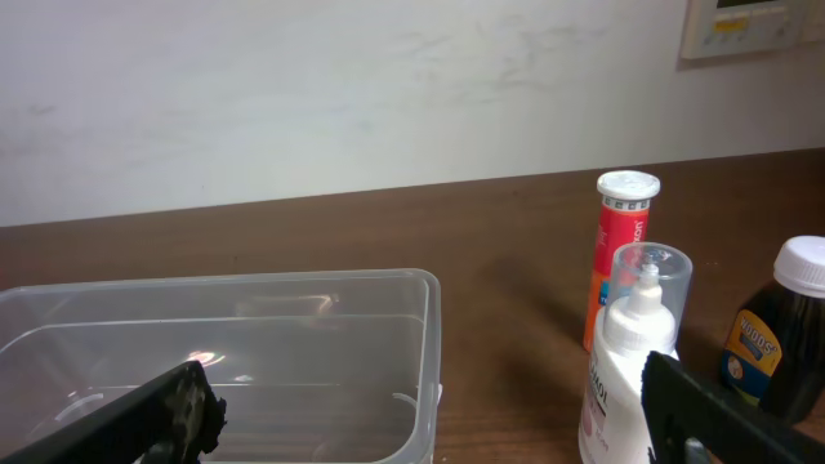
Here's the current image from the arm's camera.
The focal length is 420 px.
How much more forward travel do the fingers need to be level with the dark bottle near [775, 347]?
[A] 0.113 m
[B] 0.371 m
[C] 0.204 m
[A]
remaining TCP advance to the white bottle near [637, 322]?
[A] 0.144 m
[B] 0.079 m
[B]
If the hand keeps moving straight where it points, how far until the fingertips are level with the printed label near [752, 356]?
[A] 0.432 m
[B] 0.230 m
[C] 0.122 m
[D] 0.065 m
[C]
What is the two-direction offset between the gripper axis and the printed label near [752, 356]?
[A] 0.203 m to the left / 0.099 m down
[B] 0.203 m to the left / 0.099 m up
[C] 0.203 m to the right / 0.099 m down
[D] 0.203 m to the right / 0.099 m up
[C]
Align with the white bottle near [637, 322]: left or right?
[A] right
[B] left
[A]
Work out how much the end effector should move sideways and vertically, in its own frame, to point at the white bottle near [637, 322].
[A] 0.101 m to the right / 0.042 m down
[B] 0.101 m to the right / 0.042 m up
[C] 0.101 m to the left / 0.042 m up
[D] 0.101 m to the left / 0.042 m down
[A]
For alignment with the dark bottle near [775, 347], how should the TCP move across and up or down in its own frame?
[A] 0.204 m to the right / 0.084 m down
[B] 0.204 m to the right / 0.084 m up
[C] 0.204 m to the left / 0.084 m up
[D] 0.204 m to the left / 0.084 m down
[A]
